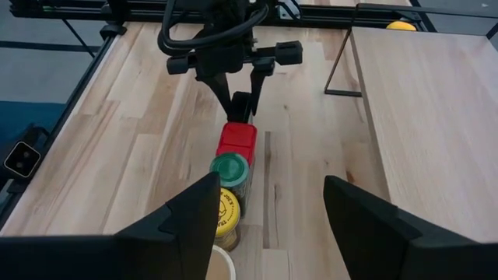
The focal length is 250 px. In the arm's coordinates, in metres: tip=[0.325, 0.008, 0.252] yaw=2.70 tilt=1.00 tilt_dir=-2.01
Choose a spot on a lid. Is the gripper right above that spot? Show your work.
Lid: at (229, 214)
Going straight down, the gripper lands at: (259, 278)
Gap right in the image: about -0.033 m
Gap up in the image: about 0.042 m
Image right, in the arm's axes = (cos(yaw), sin(yaw)) = (cos(2.70), sin(2.70)) = (-0.904, 0.427)
Image up, in the arm's axes = (-sin(yaw), cos(yaw)) = (-0.427, -0.904)
Move = gap right * image right + gap up * image up = -0.033 * (-0.904, 0.427) + 0.042 * (-0.427, -0.904) = (0.012, -0.052) m
Goal = tip + move = (0.325, 0.008) + (0.012, -0.052) = (0.337, -0.044) m
Length of the move = sqrt(0.012^2 + (-0.052)^2) = 0.053 m
Lined up (within 0.02 m)? 0.053 >= 0.02, so no
